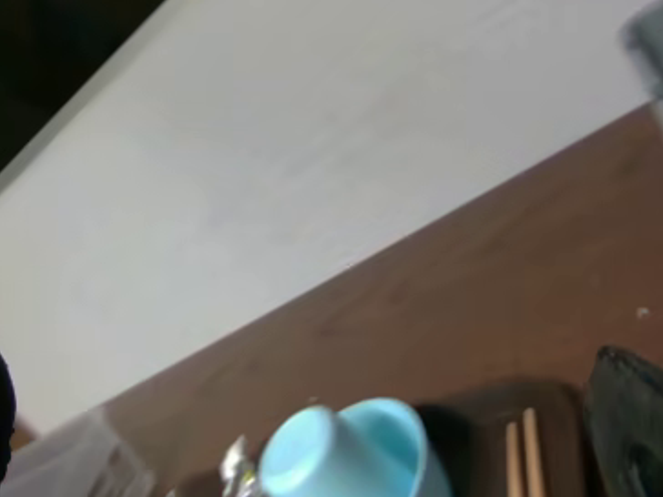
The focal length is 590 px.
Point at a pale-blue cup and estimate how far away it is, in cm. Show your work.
Position in the image: (350, 461)
Edges: (263, 456), (434, 456)
Span in the image = 434 - 263 = 171 px
Real span ≈ 9.9 cm
Distance = focal length × real span / span in the image = 590 × 9.9 / 171 = 34.2 cm
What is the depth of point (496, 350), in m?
0.423
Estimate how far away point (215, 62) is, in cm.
63.9
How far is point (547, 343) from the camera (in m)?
0.392
